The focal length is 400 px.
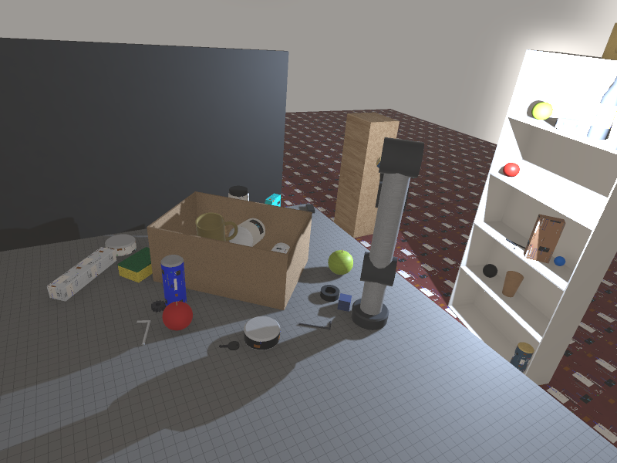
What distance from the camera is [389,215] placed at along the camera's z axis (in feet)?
2.811

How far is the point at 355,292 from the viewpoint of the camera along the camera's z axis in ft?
3.739

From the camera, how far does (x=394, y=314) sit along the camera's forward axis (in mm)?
1069

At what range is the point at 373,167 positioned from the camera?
252.5 centimetres

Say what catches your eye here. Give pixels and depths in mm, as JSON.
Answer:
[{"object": "can", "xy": [248, 232], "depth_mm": 1107}, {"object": "sponge", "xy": [136, 265], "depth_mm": 1100}]

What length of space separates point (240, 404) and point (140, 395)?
0.644 ft

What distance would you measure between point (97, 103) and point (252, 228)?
0.755m

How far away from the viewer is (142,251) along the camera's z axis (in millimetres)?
1164

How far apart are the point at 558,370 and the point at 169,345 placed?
1730 mm

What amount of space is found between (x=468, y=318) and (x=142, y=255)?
5.359 ft

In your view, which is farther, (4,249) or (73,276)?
(4,249)

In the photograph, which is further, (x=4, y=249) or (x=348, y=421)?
(x=4, y=249)

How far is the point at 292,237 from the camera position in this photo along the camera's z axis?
124.1 cm

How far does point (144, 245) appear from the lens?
127.4 cm

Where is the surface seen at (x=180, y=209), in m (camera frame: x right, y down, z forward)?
(-0.377, -0.065, 1.174)

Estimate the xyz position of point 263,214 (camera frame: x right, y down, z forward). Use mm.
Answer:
(-139, -51, 1230)

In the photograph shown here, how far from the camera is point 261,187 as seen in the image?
73.03 inches

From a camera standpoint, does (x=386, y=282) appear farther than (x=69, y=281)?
No
